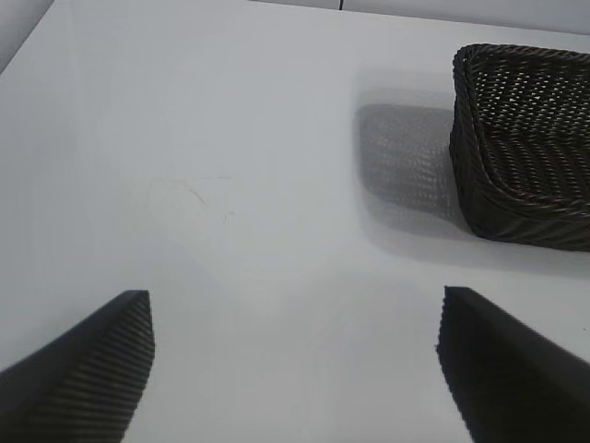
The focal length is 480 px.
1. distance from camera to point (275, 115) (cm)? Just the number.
52.4
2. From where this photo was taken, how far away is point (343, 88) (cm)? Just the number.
56.6
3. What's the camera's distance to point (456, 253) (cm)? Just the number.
43.2
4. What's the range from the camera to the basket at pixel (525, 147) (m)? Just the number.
0.512
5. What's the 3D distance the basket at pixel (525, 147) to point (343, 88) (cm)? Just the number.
21.2
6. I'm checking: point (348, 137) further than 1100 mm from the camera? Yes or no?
no
